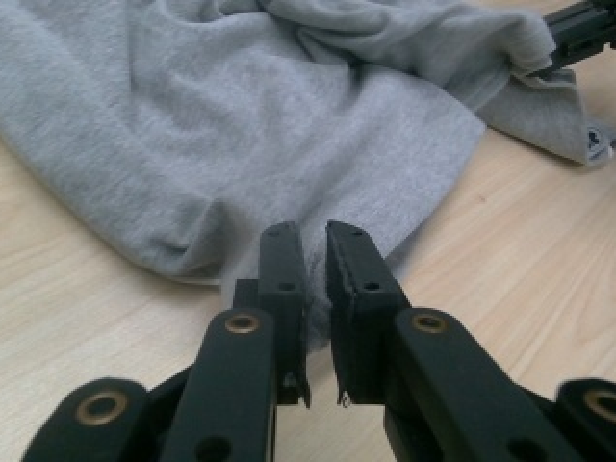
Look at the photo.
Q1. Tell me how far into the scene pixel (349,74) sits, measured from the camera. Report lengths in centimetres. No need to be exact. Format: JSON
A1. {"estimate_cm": 25}

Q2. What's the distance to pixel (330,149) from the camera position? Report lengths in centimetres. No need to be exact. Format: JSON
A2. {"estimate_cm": 19}

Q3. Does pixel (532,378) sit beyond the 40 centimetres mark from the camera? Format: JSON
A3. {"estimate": false}

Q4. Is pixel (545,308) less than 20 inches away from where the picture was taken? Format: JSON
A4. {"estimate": true}

